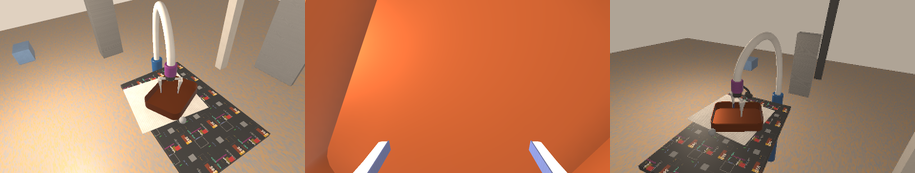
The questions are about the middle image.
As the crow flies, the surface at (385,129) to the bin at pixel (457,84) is 8.6cm.
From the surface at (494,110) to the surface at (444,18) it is 8.9cm.
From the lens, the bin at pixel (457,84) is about 13.5cm away.
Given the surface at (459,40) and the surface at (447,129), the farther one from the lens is the surface at (447,129).
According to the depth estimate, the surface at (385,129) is 15.3cm from the camera.
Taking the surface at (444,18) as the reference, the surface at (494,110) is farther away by 2.2cm.
